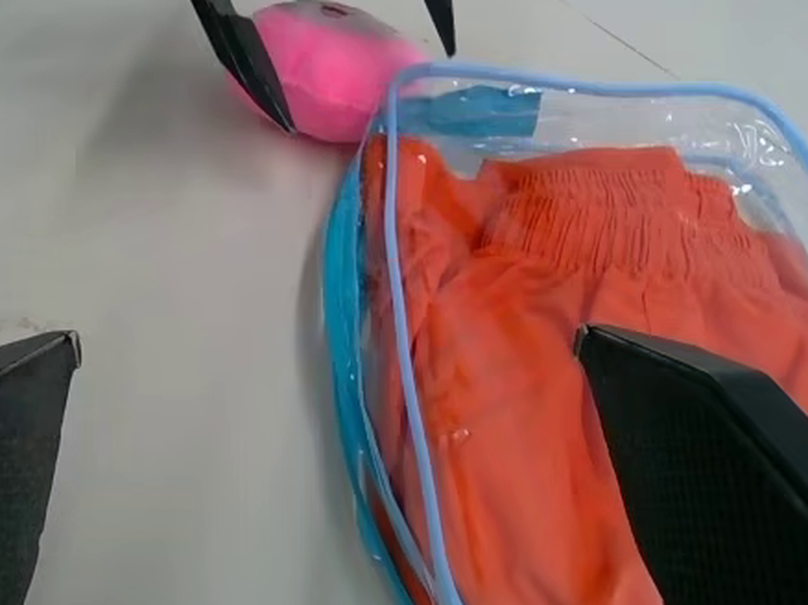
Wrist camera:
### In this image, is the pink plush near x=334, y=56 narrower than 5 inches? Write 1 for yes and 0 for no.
1

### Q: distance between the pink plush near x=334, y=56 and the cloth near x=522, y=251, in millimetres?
111 millimetres

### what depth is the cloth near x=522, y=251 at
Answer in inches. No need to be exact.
10 inches

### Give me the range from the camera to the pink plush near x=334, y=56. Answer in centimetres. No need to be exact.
29 centimetres

